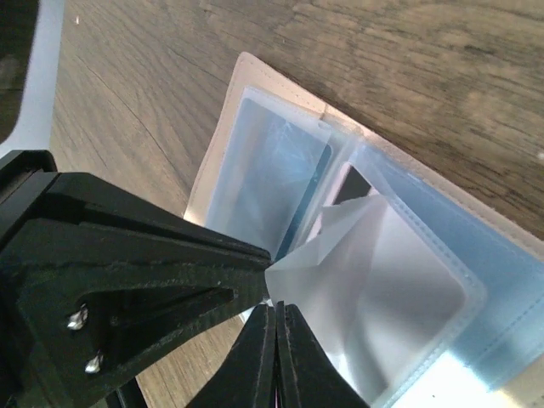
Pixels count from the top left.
The camera depth at point (393, 24) is 10.6 cm.
In this image, the depth of point (412, 382) is roughly 10.1 cm.
The camera depth at point (329, 76) is 12.4 cm.
Of point (492, 300) and point (376, 70), the one with the larger depth is point (376, 70).
Taking depth into account, point (492, 300) and point (393, 24) are 8.8 cm apart.
From where the picture was taken, point (160, 149) is about 22.1 cm away.
The picture puts point (541, 301) at a depth of 8.0 cm.
Point (412, 382) lies at a distance from point (160, 149) of about 19.1 cm.
